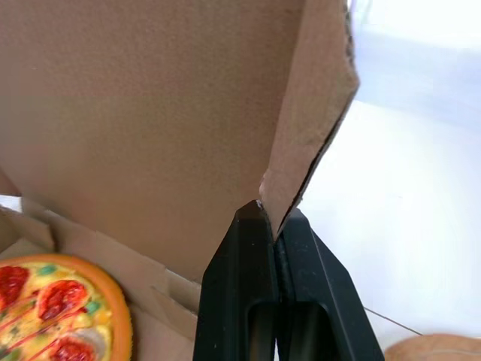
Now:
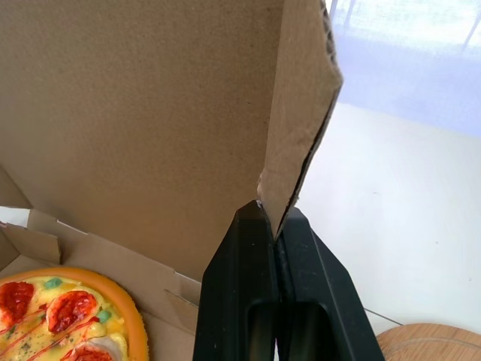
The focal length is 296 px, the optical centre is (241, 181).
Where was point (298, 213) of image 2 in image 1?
on the gripper
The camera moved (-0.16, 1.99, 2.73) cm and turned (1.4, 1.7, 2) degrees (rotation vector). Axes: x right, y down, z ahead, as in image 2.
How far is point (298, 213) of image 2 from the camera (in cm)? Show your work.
In image 1: it moves with the camera, so can't triangulate
Estimated depth ≈ 7.7 cm
